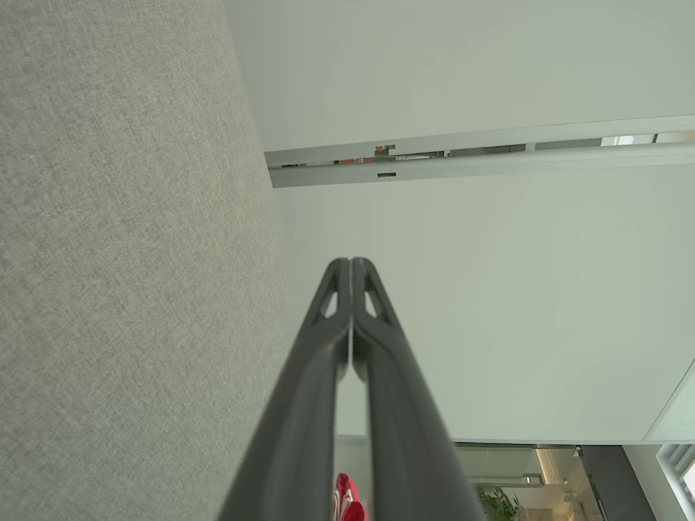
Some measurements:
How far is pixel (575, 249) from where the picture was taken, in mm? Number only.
763
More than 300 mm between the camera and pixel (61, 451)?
no
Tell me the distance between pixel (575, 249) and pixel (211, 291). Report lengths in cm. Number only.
75.9
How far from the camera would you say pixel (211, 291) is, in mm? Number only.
263
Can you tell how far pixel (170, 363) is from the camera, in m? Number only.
0.218
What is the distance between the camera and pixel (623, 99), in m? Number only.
0.611
